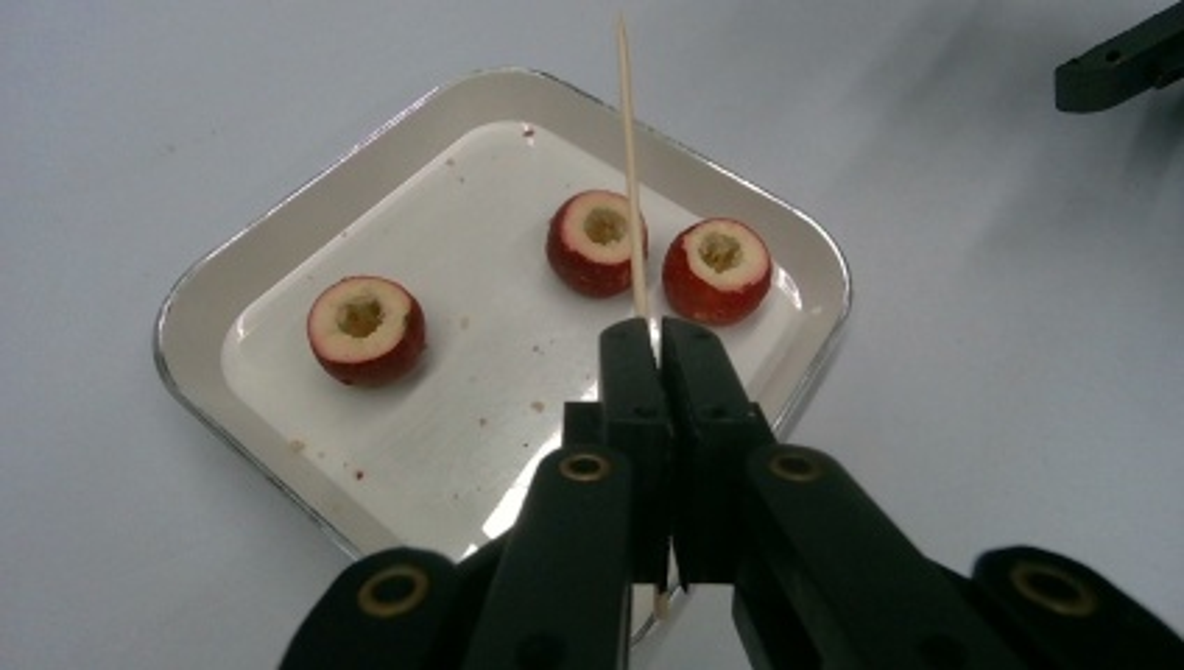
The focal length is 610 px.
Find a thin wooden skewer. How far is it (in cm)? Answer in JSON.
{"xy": [624, 37], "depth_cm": 24.7}
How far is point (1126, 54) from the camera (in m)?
0.159
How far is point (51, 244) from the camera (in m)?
0.188
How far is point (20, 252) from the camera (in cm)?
18.6
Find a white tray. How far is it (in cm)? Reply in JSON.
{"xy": [406, 459], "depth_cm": 15.7}
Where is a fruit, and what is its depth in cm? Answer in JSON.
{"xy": [367, 328], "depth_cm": 16.5}
